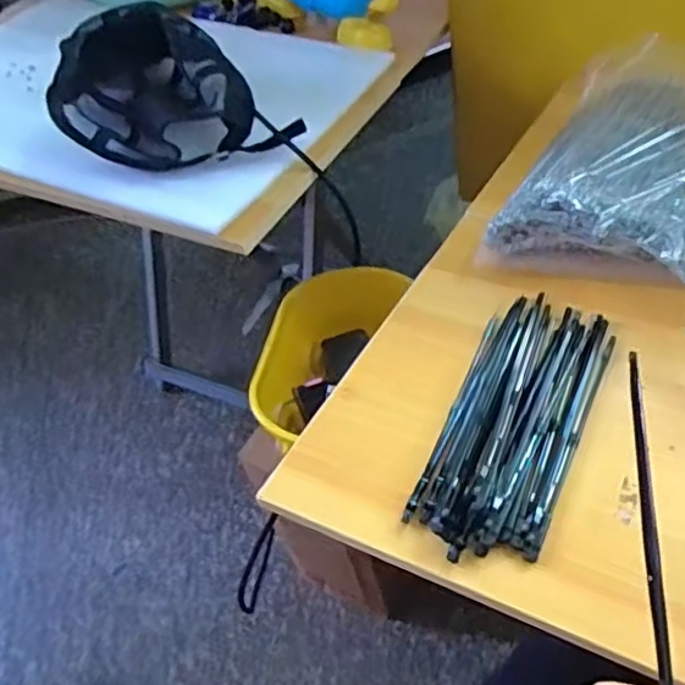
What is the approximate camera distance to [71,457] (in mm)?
1167

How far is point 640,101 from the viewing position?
1.740 ft

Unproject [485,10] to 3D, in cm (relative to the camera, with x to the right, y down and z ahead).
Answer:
(17.3, -39.3, 83.0)

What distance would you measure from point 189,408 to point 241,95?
628 millimetres

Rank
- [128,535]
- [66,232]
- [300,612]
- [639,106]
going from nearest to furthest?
[639,106]
[300,612]
[128,535]
[66,232]

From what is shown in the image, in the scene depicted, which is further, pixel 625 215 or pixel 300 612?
pixel 300 612

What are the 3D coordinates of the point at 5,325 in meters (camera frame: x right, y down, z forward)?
(-0.649, -0.027, 1.453)

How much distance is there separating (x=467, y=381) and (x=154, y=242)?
80.5cm

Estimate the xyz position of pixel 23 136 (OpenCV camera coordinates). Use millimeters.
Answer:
(-352, -229, 850)

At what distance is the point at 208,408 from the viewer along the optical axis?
116.5 cm

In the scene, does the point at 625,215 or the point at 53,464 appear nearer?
the point at 625,215

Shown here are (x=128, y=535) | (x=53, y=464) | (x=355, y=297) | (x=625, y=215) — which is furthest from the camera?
(x=53, y=464)

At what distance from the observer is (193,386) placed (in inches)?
46.28

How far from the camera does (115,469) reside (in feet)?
3.688

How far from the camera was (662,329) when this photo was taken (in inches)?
17.42

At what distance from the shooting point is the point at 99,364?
4.279 feet

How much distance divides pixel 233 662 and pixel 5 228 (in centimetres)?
118.7

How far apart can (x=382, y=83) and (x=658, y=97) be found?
0.309m

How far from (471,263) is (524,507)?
0.210m

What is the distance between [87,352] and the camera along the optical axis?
1337 millimetres

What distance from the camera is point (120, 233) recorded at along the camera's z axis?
1528mm

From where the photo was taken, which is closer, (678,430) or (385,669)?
(678,430)

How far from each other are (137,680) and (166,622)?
0.077 metres
